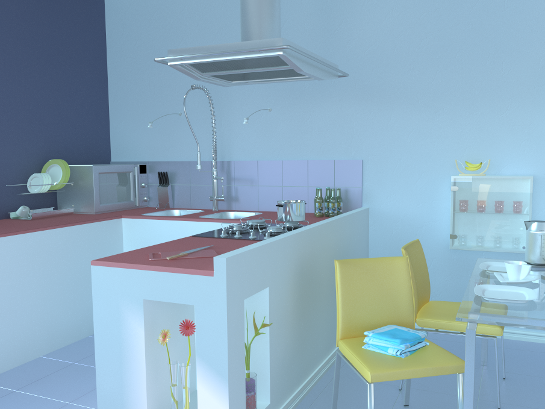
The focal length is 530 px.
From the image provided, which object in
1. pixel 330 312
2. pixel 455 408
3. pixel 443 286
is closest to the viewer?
pixel 455 408

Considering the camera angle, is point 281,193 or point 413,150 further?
point 281,193

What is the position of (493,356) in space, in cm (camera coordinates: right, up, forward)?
(126, -87, 302)

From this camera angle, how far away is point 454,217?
324 cm

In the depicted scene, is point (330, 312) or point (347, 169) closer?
point (330, 312)

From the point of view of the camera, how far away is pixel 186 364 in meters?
1.99

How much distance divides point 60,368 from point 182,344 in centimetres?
110

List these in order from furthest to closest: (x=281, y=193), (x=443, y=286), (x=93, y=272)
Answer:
(x=281, y=193) → (x=443, y=286) → (x=93, y=272)

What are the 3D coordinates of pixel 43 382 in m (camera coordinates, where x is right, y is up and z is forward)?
(-1.18, -0.92, 2.76)

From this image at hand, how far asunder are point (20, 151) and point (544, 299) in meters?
3.30

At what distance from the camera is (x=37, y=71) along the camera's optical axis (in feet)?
12.4

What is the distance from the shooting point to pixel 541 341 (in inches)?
127

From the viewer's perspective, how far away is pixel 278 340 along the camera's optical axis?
226cm

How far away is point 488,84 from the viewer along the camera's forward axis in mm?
3244

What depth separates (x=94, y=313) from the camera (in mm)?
2096

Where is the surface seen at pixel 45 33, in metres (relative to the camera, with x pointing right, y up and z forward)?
(-1.62, 1.22, 3.85)

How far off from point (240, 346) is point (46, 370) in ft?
5.00

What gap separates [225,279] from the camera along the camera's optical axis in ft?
6.02

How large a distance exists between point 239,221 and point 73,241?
103 centimetres

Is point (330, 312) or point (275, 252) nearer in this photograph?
point (275, 252)

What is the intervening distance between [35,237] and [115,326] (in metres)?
1.29

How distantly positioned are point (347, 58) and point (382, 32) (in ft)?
0.91

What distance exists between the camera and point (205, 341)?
1891 mm
